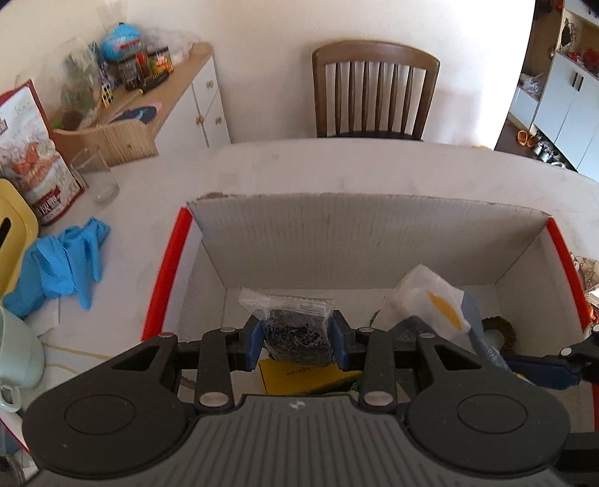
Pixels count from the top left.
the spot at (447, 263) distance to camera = 0.21 m.
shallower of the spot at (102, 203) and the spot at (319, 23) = The spot at (102, 203).
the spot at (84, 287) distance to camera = 0.24 m.
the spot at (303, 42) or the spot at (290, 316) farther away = The spot at (303, 42).
